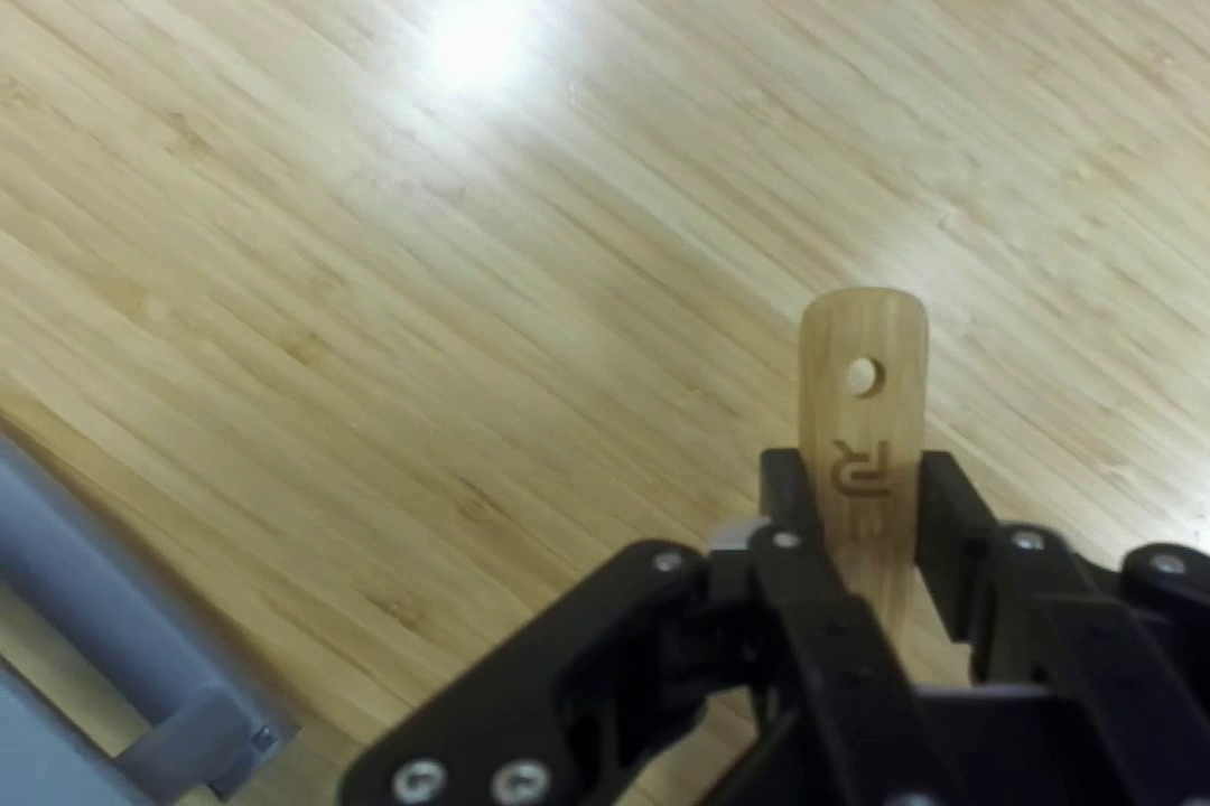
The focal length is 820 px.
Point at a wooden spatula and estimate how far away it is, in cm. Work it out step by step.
Location: (863, 425)
Edge pixels: (802, 456), (919, 461)
Size in the image = √((919 - 802)² + (461 - 456)²) = 117 px
Real size ≈ 2.3 cm
Distance = focal length × real size / size in the image = 820 × 2.3 / 117 = 16.1 cm
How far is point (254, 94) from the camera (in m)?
0.207
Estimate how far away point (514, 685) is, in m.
0.093
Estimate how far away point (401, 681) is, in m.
0.210
